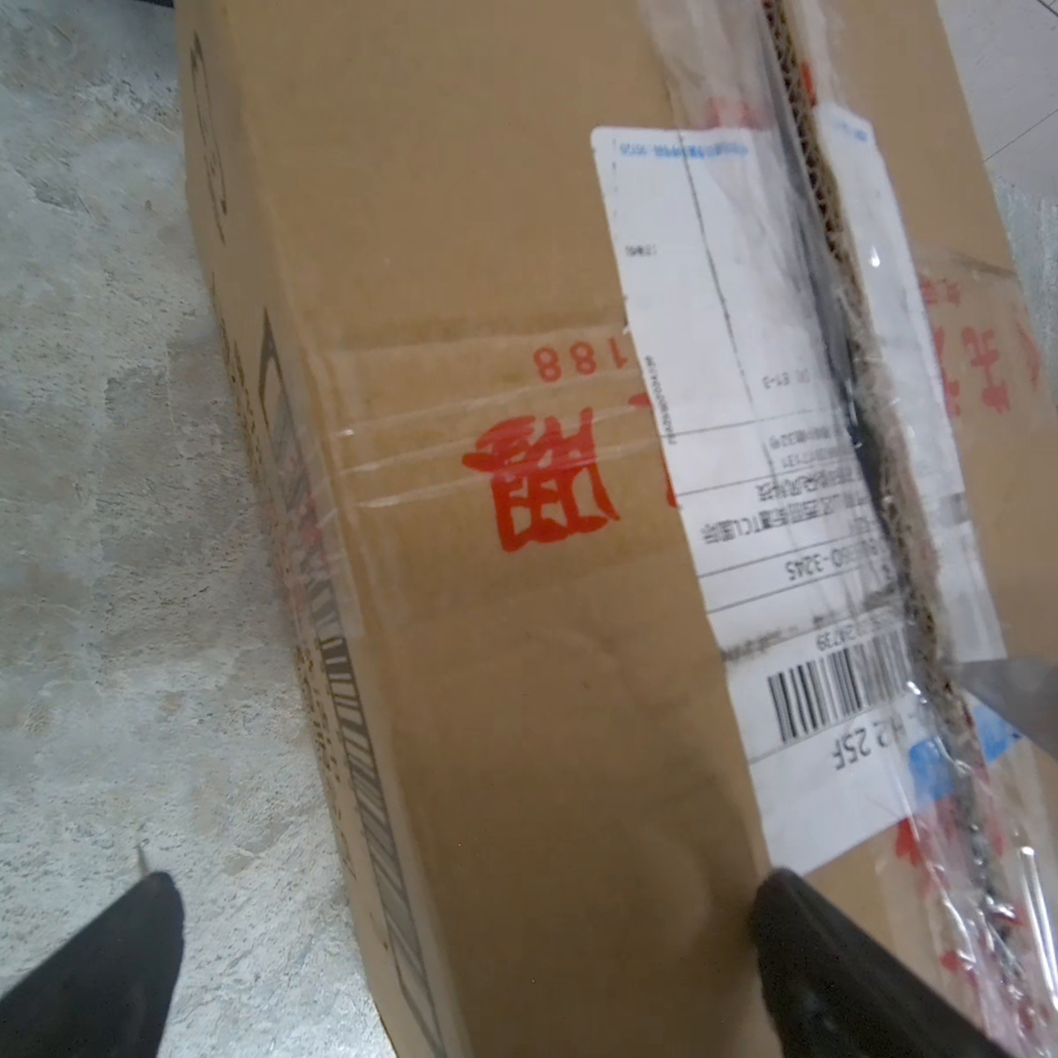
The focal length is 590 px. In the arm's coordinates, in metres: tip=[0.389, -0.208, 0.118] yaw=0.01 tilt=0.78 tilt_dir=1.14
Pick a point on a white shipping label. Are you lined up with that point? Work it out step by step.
White shipping label: at (719, 295)
Going straight down, the gripper lands at: (459, 907)
Error right in the picture ~ 0.039 m
Error up in the picture ~ 0.096 m
Picture right, in the arm's axes = (cos(yaw), sin(yaw)) = (cos(0.01), sin(0.01)) = (1.000, 0.010)
Picture up, in the arm's axes = (-sin(yaw), cos(yaw)) = (-0.010, 1.000)
Move = error right * picture right + error up * picture up = 0.039 * (1.000, 0.010) + 0.096 * (-0.010, 1.000) = (0.038, 0.096) m
Goal = tip + move = (0.389, -0.208) + (0.038, 0.096) = (0.427, -0.112) m
Length of the move = sqrt(0.038**2 + 0.096**2) = 0.103 m
Lined up (within 0.02 m)? 0.103 >= 0.02, so no
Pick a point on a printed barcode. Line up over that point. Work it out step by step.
Printed barcode: at (855, 677)
Going straight down, the gripper lands at: (459, 907)
Error right in the picture ~ 0.065 m
Error up in the picture ~ 0.033 m
Picture right, in the arm's axes = (cos(yaw), sin(yaw)) = (cos(0.01), sin(0.01)) = (1.000, 0.010)
Picture up, in the arm's axes = (-sin(yaw), cos(yaw)) = (-0.010, 1.000)
Move = error right * picture right + error up * picture up = 0.065 * (1.000, 0.010) + 0.033 * (-0.010, 1.000) = (0.065, 0.034) m
Goal = tip + move = (0.389, -0.208) + (0.065, 0.034) = (0.454, -0.174) m
Length of the move = sqrt(0.065**2 + 0.034**2) = 0.073 m
Lined up before the move (within 0.02 m)? 0.073 >= 0.02, so no
